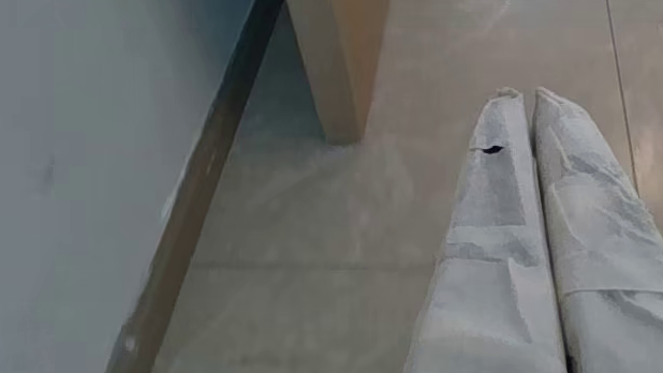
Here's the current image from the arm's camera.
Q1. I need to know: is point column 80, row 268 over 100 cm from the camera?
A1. no

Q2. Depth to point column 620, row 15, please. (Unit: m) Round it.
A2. About 1.15 m from the camera.

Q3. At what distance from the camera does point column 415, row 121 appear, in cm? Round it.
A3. Its depth is about 106 cm.

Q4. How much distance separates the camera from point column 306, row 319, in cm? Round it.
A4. Roughly 88 cm.

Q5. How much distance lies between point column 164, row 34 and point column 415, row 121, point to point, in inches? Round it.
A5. Approximately 15 in.

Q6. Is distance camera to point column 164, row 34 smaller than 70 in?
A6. yes

